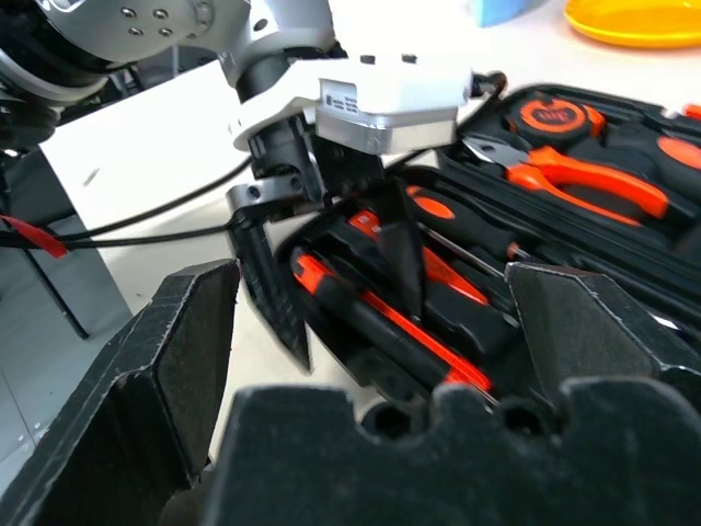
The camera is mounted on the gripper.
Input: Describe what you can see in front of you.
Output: An open black case of orange-and-black hand tools lies on a white table, with dark gripper jaws in the foreground. Another robot arm with a black gripper and a white-and-silver device mounted on it reaches over the case from the left. A yellow dish and part of a light blue object are at the far side of the table.
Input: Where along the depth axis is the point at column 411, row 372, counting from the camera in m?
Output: 0.204
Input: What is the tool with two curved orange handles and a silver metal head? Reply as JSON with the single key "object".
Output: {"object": "pliers"}
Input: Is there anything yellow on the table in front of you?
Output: Yes, a yellow dish.
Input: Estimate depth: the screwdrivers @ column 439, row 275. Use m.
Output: 0.238
